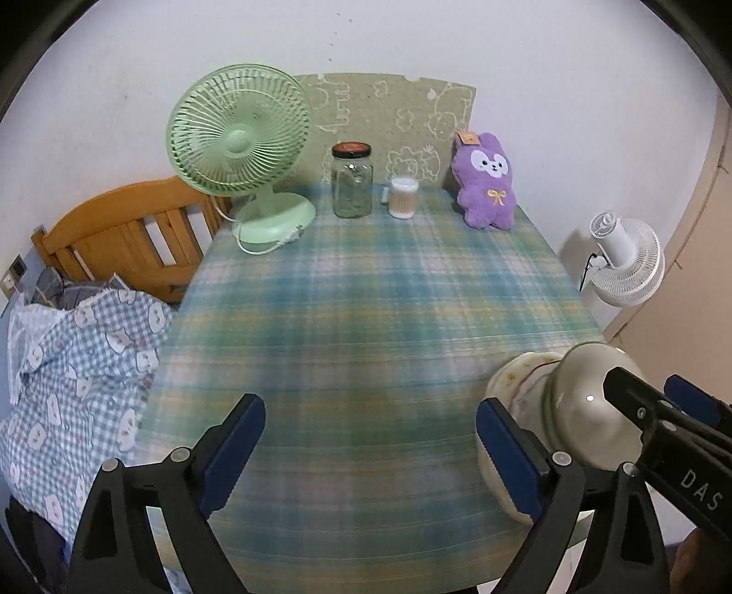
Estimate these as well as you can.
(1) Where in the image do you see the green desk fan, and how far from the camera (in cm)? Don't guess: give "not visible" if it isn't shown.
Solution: (238, 151), 29.8 centimetres
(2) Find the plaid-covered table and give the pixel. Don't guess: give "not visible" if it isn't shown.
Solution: (366, 310)
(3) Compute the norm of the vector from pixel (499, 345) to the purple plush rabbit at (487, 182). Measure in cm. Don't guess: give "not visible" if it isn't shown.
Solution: 33.8 centimetres.
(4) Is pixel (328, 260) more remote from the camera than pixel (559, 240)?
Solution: No.
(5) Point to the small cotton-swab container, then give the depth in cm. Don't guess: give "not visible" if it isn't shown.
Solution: (403, 198), 49.7 centimetres
